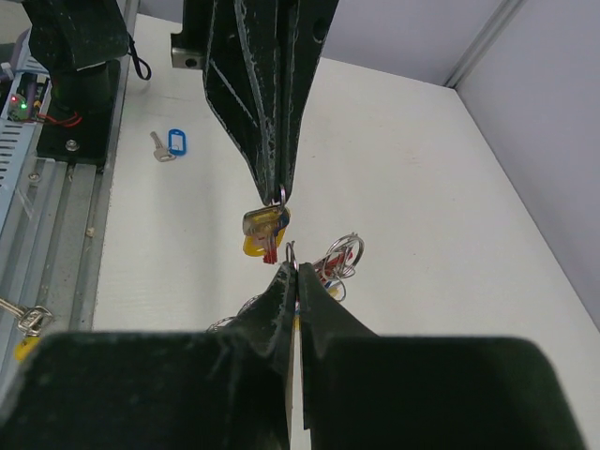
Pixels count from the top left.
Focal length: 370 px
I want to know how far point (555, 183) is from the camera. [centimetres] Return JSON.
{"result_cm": 65.7}
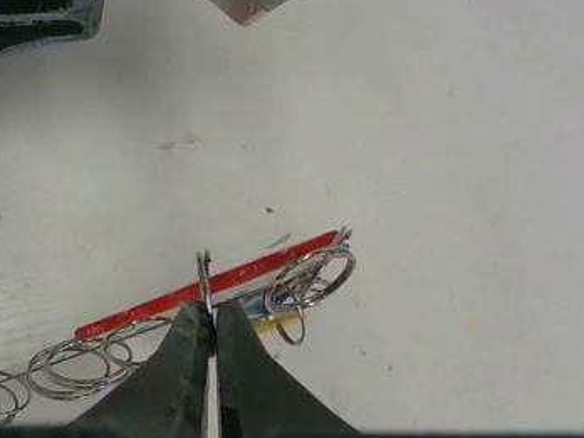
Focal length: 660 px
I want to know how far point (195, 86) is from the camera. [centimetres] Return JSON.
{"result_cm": 33.3}
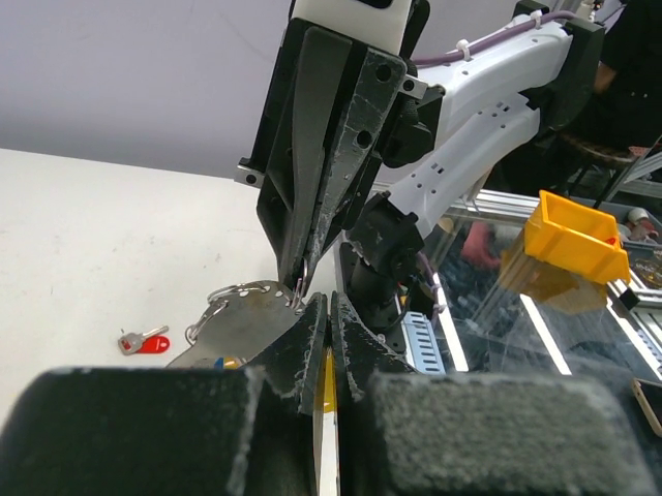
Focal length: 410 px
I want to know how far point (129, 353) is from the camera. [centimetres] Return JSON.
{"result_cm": 42.9}
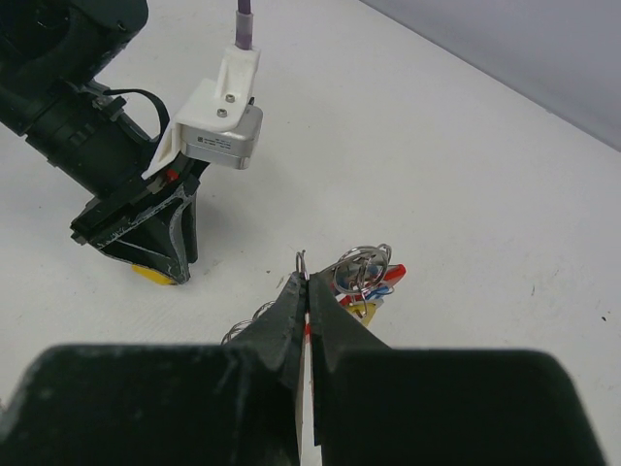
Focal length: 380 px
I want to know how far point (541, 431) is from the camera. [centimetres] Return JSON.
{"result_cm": 3.0}
